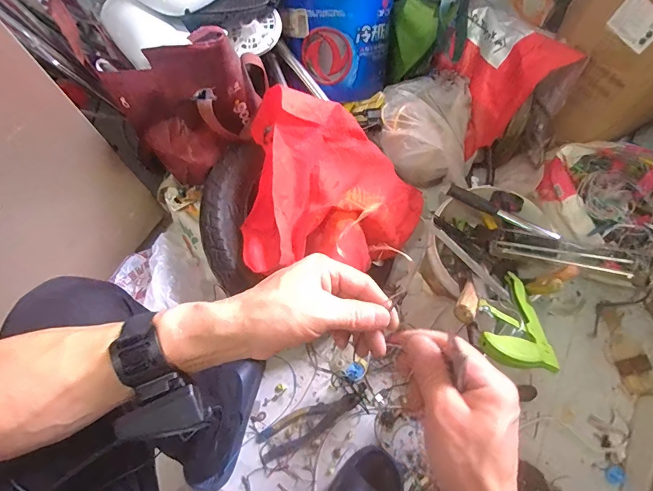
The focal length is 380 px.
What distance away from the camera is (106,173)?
68.1cm

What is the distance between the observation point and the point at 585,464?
0.71 metres

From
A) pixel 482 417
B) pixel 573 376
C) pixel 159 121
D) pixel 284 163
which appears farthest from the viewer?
pixel 573 376

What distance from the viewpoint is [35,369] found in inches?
11.11

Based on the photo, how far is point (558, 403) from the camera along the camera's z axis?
755 mm

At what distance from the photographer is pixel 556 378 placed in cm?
76.8

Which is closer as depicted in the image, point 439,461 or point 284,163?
point 439,461

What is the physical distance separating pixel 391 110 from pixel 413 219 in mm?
253

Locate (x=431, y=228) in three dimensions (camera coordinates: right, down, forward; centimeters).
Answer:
(19.0, -3.0, 69.2)

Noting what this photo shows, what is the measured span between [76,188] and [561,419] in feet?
3.20

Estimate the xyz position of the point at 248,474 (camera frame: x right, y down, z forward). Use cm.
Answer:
(-14.2, 41.8, 70.2)

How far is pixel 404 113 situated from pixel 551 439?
0.70 meters

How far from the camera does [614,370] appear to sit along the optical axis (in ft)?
2.48

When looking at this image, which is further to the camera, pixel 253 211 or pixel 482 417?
pixel 253 211

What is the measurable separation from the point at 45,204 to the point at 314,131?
0.45 meters

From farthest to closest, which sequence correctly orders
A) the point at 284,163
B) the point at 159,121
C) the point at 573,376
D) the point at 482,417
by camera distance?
the point at 573,376
the point at 159,121
the point at 284,163
the point at 482,417

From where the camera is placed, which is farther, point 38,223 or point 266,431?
point 266,431

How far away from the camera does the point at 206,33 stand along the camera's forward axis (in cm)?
57.0

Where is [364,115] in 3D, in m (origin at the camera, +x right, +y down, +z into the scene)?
(0.080, -0.271, 0.801)

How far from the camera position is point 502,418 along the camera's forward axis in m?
0.26

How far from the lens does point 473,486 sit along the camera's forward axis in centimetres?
25.2

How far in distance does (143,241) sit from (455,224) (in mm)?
674

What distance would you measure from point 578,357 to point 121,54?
1.04 m
